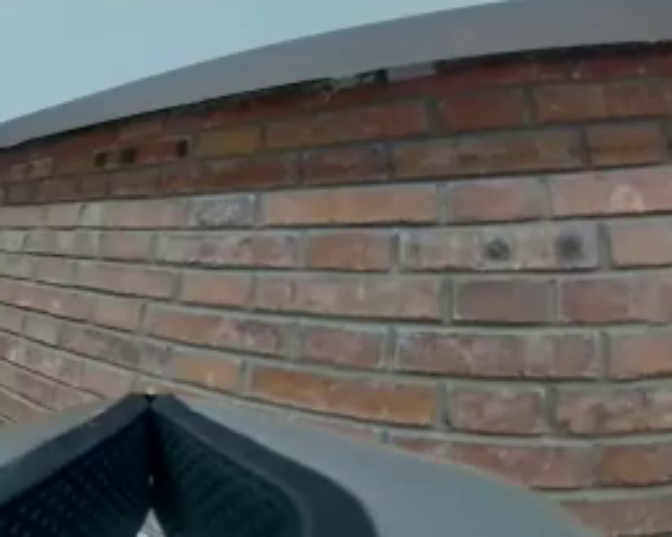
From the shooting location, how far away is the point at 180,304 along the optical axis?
0.563m

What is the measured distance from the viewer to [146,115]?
63.0 centimetres

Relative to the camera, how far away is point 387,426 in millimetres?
490

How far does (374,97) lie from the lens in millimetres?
549

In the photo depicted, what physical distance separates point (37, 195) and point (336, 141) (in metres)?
0.644

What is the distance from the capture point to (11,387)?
1.972 feet

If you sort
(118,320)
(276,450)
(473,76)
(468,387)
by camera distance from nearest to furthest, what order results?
(276,450) → (468,387) → (473,76) → (118,320)

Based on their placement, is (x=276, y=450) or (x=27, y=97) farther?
(x=27, y=97)

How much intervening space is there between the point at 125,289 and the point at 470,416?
0.520 m

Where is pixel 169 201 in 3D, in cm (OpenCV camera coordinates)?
(-26.1, -10.8, 59.3)

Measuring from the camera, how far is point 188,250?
1.882 ft

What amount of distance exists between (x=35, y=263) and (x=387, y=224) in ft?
2.205

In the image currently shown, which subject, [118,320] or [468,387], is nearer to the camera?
[468,387]

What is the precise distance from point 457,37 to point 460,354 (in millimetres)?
355

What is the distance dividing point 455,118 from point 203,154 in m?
0.373

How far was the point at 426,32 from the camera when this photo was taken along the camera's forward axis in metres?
0.435

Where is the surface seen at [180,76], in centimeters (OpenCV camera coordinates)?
(-19.9, -27.0, 47.9)

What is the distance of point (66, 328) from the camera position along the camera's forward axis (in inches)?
23.49

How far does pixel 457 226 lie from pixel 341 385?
233 millimetres

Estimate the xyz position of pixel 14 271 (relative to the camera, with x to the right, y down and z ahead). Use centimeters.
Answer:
(-66.9, 2.9, 64.8)

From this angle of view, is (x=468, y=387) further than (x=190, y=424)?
Yes

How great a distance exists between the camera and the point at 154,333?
564mm

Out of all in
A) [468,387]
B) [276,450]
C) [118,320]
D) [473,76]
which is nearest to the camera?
[276,450]
